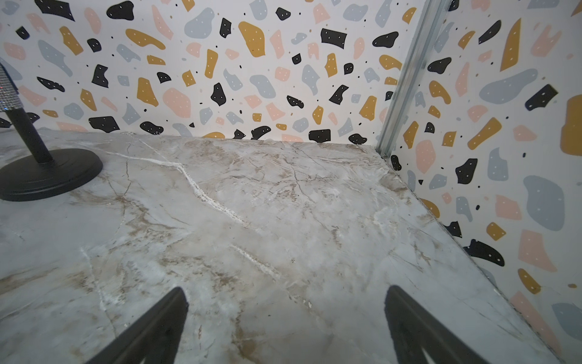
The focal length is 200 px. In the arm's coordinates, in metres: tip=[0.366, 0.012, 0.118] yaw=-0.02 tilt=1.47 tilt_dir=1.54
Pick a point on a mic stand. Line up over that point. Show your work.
Mic stand: pixel (47, 176)
Going straight down, the gripper lands: below the picture
Error right in the picture ≈ -0.327 m
Error up in the picture ≈ 0.195 m
Picture right, in the arm's axes = (cos(yaw), sin(yaw)) = (cos(-0.02), sin(-0.02)) = (1.000, -0.020)
Picture up, in the arm's axes = (-sin(yaw), cos(yaw)) = (0.020, 1.000)
Move = error right × picture right + error up × picture up = -0.327 × (1.000, -0.020) + 0.195 × (0.020, 1.000) = (-0.323, 0.202) m
Goal = tip + move = (0.366, 0.012) + (-0.323, 0.202) = (0.043, 0.214) m
Length of the move = √((-0.323)² + 0.202²) = 0.381 m
Lined up to begin with (within 0.02 m)? 0.381 ≥ 0.02, so no
